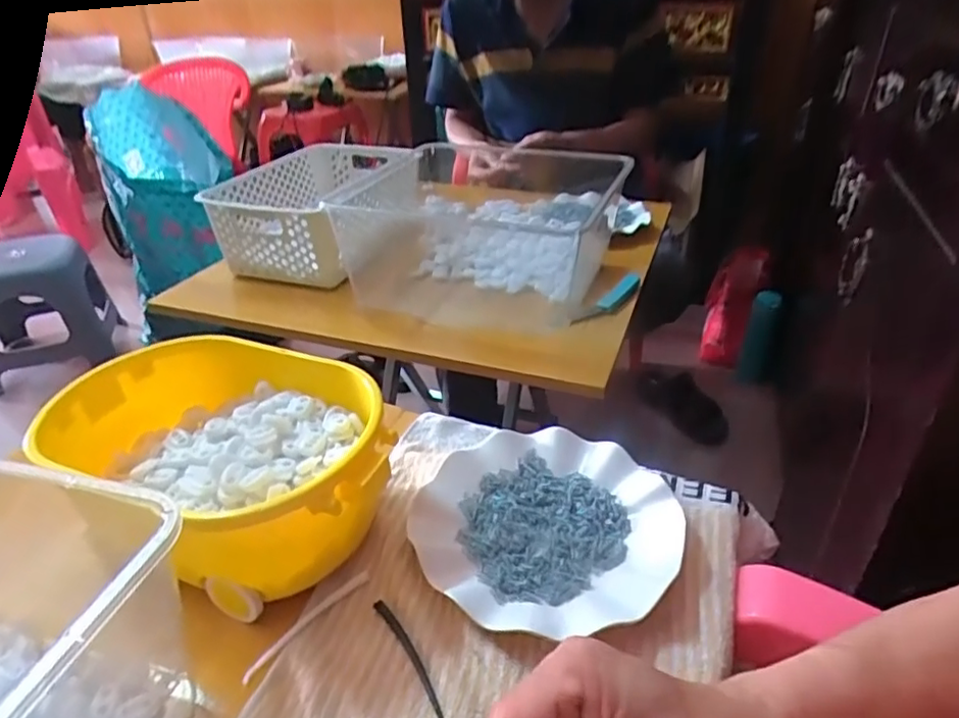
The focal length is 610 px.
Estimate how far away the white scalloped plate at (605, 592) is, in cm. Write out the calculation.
Endpoints: (407, 533), (685, 533)
Actual size: about 20.0 cm
Size in the image = 685 - 407 = 278 px
Distance = focal length * actual size / size in the image = 610 * 20.0 / 278 = 43.9 cm
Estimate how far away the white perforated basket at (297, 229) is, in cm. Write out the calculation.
Endpoints: (215, 237), (410, 152)
Actual size: about 31.3 cm
Size in the image = sqrt((410 - 215)^2 + (237 - 152)^2) = 213 px
Distance = focal length * actual size / size in the image = 610 * 31.3 / 213 = 89.6 cm
